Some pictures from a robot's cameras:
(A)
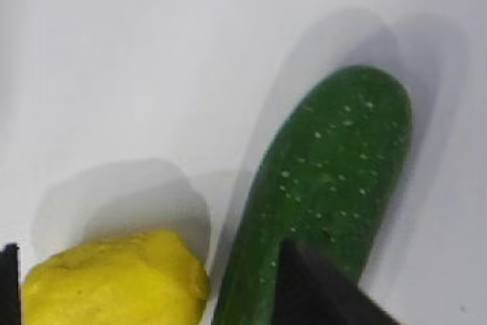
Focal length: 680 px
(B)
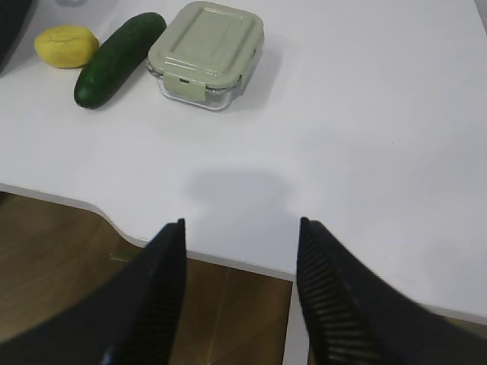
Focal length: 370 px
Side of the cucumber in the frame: left.
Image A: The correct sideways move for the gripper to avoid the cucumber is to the left.
